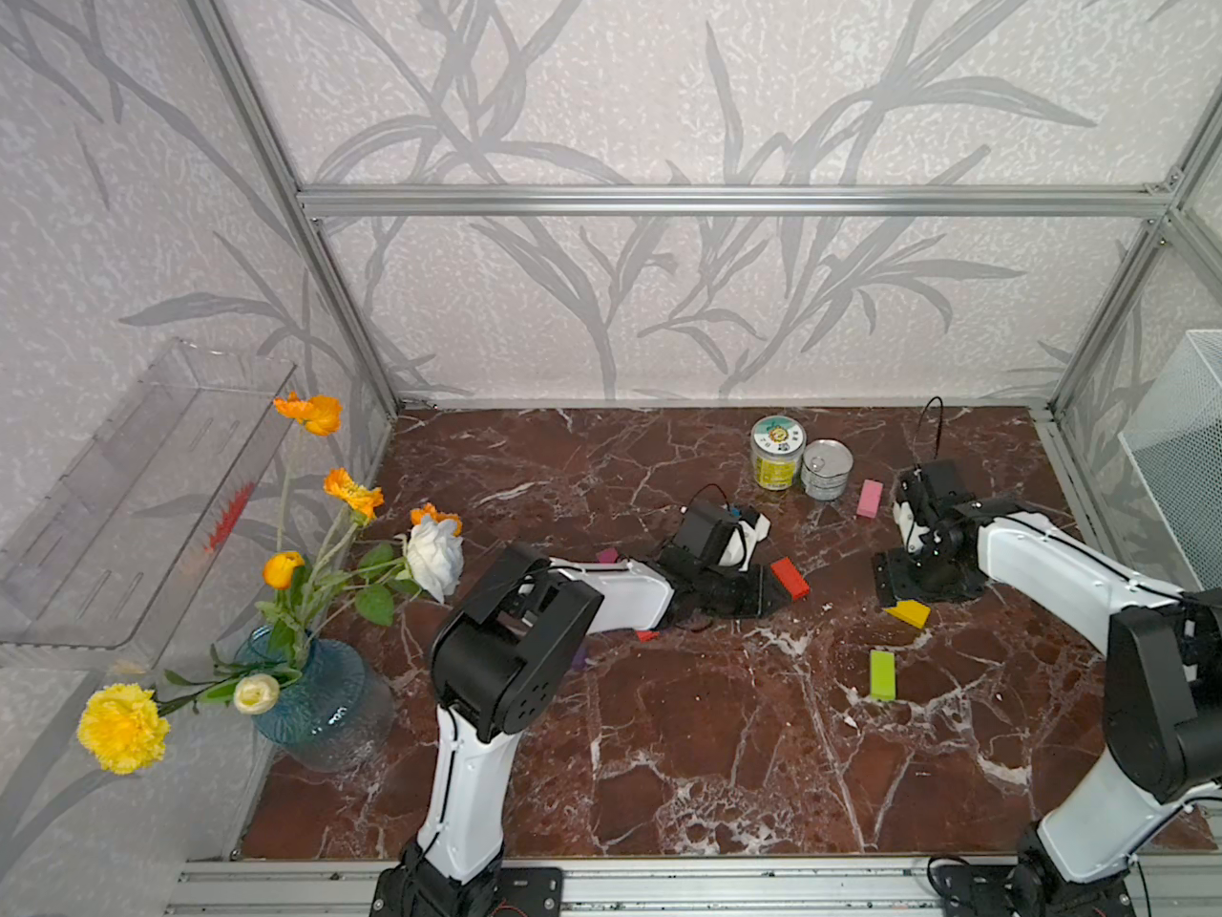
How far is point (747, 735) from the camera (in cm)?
87.1
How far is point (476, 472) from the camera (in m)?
1.141
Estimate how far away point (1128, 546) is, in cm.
109.9
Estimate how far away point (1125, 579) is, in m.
0.542
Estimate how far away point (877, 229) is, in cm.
102.6
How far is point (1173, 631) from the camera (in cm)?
51.4
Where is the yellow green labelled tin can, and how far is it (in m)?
(776, 439), 1.072 m
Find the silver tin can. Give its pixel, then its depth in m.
(827, 461), 1.077 m
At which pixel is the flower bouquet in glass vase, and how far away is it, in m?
(312, 704), 0.789 m
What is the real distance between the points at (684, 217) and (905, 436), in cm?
51.7
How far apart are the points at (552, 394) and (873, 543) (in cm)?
61.3
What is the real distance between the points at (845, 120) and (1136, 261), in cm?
48.7
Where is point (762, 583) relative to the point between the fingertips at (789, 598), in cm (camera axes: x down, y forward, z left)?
-3.6, -9.2, 4.5
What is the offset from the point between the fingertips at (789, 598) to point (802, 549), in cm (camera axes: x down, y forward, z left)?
-5.5, 9.1, -3.2
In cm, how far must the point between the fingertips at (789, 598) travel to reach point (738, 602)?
11.5
